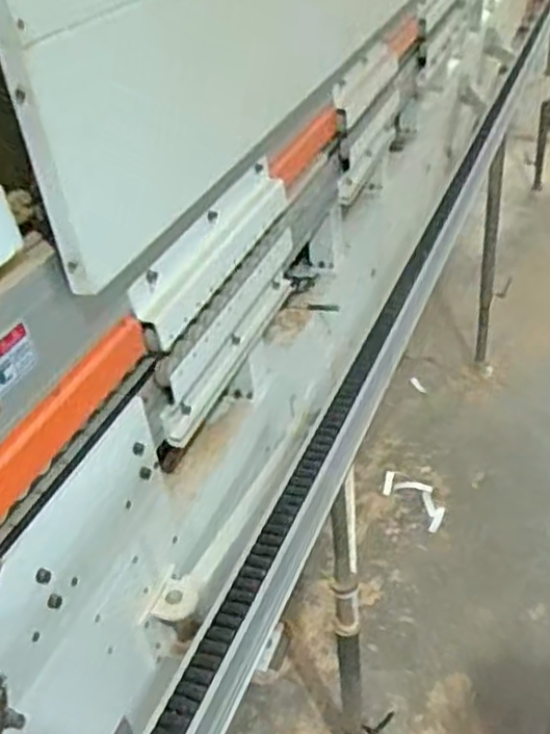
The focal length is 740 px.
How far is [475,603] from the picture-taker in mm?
1780

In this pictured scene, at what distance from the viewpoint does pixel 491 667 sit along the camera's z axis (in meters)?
1.603

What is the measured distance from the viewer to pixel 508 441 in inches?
90.51

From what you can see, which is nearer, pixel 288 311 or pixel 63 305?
pixel 63 305

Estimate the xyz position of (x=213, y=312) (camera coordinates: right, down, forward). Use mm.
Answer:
(-105, -83, 1339)

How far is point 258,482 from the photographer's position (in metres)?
1.467

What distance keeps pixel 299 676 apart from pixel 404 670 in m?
0.254

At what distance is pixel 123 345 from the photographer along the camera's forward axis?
1.115 m

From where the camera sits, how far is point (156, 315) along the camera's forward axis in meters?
1.182

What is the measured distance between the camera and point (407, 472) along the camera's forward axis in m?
2.231

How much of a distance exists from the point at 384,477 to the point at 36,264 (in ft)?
4.909

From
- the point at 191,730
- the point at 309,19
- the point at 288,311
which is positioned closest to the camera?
the point at 191,730

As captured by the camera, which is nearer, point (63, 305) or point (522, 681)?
point (63, 305)

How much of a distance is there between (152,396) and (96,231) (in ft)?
1.004

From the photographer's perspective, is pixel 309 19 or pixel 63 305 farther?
pixel 309 19

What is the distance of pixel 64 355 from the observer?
100.4 cm

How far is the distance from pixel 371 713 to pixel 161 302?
0.997 m

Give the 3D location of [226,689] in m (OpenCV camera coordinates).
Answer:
(-0.049, 0.327, 0.697)

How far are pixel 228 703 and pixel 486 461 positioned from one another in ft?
5.570

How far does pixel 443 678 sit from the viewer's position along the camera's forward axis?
160.9 cm

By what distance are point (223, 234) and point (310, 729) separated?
1071 millimetres

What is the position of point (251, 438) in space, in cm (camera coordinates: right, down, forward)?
(-4.9, 16.5, 159.5)

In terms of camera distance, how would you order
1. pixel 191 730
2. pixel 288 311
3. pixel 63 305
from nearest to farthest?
pixel 191 730
pixel 63 305
pixel 288 311
